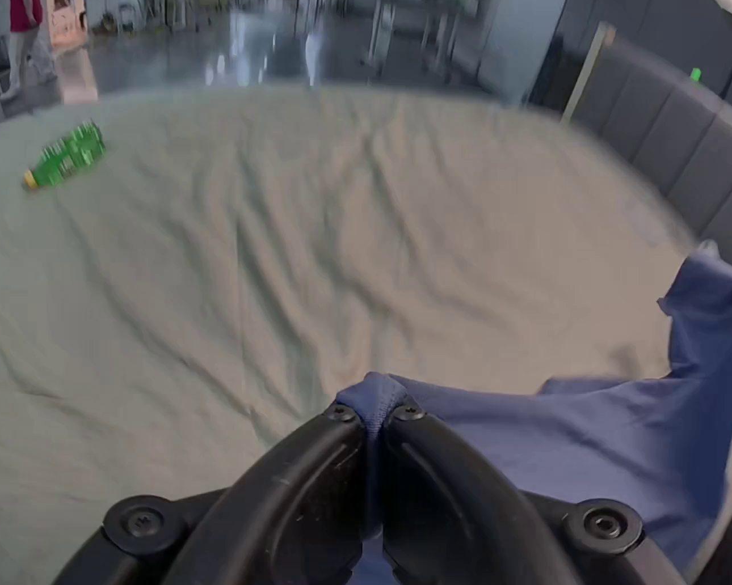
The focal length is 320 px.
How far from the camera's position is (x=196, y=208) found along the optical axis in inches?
14.82

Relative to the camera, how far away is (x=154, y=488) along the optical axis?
0.613ft

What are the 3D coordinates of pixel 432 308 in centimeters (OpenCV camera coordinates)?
(7.3, 1.9, 35.4)

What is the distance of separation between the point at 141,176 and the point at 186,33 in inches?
209.62

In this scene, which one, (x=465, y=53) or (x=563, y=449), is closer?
(x=563, y=449)

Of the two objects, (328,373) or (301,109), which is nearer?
(328,373)

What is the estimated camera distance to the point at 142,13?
9.946 ft

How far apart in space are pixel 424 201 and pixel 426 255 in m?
0.124

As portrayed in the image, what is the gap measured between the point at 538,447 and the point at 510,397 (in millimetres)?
58

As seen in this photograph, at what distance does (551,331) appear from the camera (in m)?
0.367

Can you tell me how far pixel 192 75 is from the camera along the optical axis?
83.52 inches

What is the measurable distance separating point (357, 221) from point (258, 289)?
0.555ft

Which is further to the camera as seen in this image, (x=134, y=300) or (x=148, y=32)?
(x=148, y=32)

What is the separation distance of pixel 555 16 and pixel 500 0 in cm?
97.9

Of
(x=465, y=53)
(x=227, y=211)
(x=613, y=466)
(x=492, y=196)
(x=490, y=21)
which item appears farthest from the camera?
(x=465, y=53)

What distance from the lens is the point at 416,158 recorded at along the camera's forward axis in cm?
57.4

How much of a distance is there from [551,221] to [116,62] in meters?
4.492

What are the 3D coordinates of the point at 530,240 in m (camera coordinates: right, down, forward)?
(0.270, -0.079, 0.480)

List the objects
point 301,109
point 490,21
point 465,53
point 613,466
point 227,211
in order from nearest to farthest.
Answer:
point 613,466 < point 227,211 < point 301,109 < point 490,21 < point 465,53

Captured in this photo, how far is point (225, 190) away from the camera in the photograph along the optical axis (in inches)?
16.18

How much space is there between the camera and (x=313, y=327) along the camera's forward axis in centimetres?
31.1

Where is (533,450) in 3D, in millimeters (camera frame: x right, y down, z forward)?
(152, 153, 255)

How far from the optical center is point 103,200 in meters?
0.350
